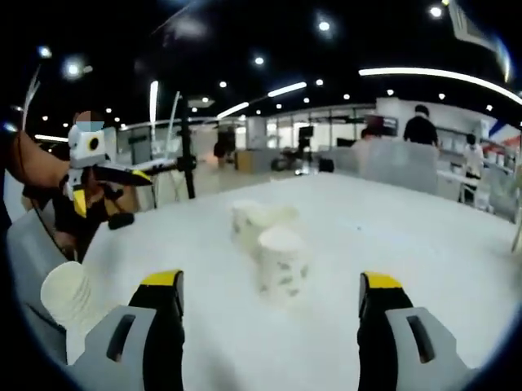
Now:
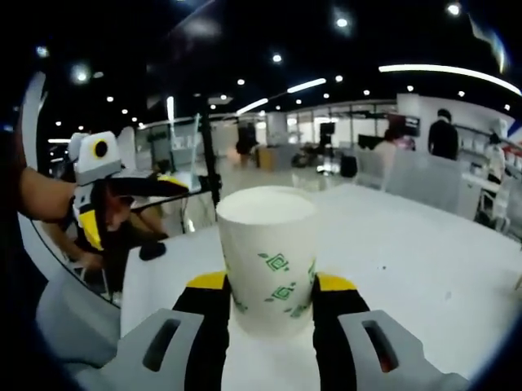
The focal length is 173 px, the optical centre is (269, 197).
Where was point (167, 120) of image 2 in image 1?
[149, 122]
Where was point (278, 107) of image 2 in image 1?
[258, 112]
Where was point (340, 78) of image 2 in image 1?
[321, 82]
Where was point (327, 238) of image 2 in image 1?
[299, 207]
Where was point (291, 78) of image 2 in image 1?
[272, 82]
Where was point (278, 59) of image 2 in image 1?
[260, 61]
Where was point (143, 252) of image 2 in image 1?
[112, 223]
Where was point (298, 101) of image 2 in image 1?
[279, 105]
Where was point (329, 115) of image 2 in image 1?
[309, 120]
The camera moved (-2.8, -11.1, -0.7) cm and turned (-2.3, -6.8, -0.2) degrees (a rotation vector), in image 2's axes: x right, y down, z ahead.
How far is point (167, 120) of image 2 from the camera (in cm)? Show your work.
Match in image 1: (149, 122)
Lens distortion: too large to triangulate
Depth by eye ≈ 485.4 cm
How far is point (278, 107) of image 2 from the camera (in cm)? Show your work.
Match in image 1: (258, 112)
Lens distortion: too large to triangulate
Depth by eye ≈ 525.2 cm
